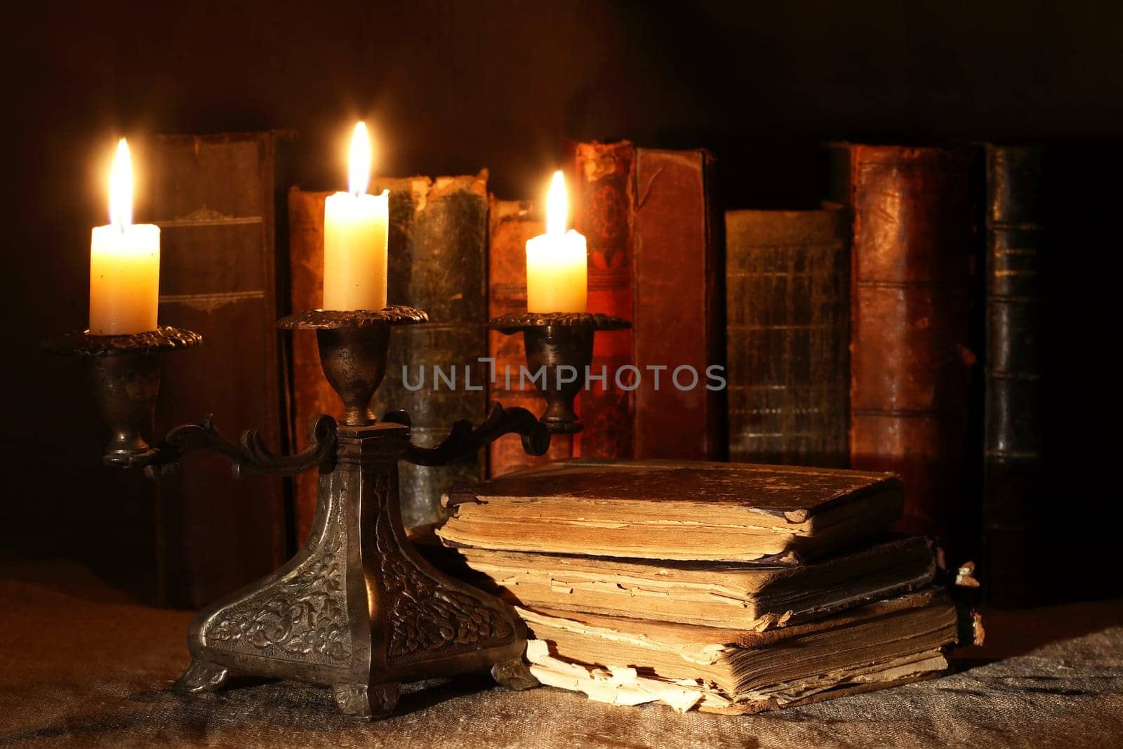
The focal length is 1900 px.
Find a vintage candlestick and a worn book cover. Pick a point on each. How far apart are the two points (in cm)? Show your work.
Vintage candlestick: at (355, 527), depth ≈ 67.3 cm
Worn book cover: at (703, 584), depth ≈ 65.6 cm
Gap in the image plane ≈ 12.4 cm
Depth gap = 67.3 − 65.6 = 1.7 cm
Distance = √(gap in the image plane² + depth gap²) = √(12.4² + 1.7²) = 12.5 cm
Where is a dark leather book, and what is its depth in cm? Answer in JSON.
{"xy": [229, 359], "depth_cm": 83.4}
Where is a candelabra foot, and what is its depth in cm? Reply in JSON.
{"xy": [366, 700], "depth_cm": 65.1}
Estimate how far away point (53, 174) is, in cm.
99.7
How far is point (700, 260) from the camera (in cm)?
83.9
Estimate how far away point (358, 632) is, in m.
0.651
